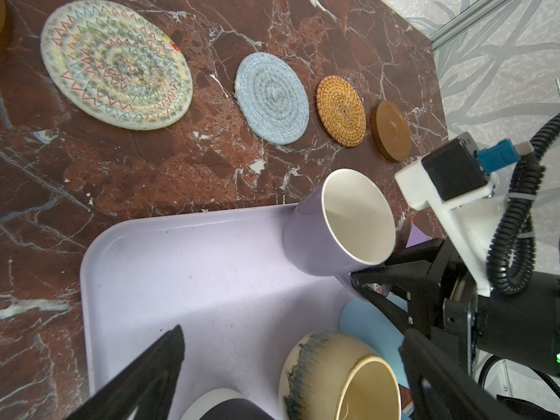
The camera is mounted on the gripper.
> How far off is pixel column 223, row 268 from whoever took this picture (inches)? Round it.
Roughly 9 inches.
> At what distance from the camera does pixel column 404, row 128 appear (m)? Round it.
Roughly 0.45 metres.
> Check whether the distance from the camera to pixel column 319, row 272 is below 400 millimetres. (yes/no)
Yes.
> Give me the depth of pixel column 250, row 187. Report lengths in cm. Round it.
Roughly 26 centimetres.
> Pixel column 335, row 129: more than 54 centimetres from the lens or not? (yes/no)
No.
